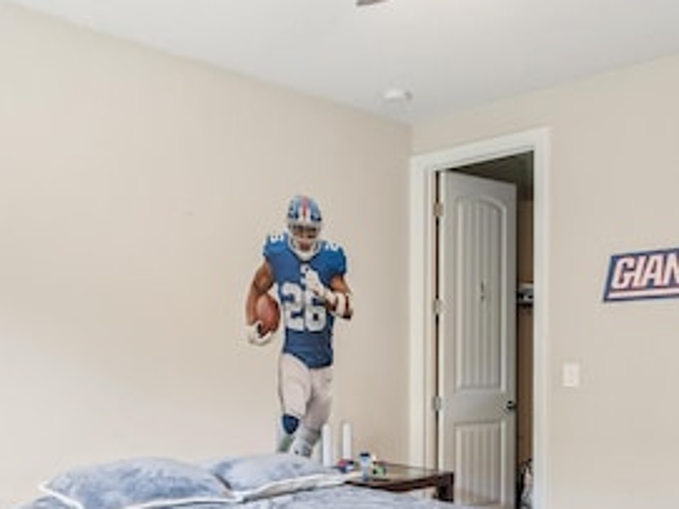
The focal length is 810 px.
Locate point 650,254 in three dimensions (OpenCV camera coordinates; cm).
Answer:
(144, 3, 415)

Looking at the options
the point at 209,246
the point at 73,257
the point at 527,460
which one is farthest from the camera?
the point at 527,460

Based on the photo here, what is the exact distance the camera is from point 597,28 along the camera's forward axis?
12.3 ft

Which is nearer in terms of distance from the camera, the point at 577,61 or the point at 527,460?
the point at 577,61

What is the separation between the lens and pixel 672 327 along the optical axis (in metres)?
4.04

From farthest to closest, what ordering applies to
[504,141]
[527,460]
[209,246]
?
[527,460] > [504,141] > [209,246]

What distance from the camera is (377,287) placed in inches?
186

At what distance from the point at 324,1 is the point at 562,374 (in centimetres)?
228

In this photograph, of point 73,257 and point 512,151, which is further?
point 512,151

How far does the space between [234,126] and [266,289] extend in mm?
821

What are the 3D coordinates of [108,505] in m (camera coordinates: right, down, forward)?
(-0.82, 0.90, 2.72)

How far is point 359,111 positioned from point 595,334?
1.74 metres

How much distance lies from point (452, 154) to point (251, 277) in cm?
151

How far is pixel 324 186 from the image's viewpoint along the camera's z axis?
4.48 meters

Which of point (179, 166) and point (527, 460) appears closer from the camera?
point (179, 166)

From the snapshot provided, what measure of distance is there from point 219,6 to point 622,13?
163 centimetres

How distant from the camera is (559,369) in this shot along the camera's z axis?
437 centimetres

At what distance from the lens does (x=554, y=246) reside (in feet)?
14.6

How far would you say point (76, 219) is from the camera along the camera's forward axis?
3288 mm

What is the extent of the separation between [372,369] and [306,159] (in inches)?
48.6

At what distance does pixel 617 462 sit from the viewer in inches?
162

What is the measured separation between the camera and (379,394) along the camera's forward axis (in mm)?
4654

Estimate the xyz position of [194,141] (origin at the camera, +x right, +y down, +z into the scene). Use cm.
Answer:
(-70, -52, 383)
